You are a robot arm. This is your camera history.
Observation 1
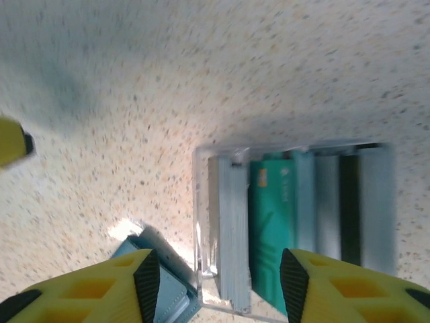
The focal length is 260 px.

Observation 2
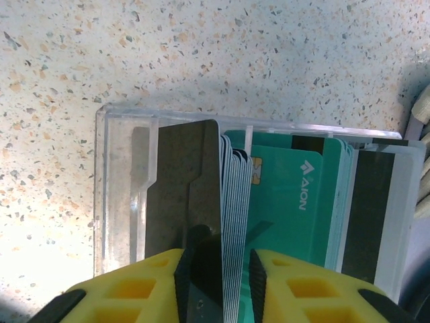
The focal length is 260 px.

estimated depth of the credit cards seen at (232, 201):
86 millimeters
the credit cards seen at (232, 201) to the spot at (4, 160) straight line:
97 millimeters
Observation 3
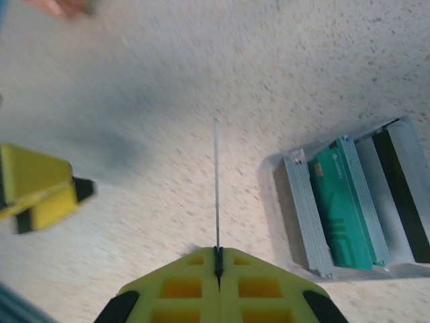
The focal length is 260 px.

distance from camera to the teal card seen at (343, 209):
188 millimeters
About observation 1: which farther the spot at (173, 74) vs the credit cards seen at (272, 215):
the spot at (173, 74)
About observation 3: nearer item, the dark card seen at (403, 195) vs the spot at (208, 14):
the dark card seen at (403, 195)
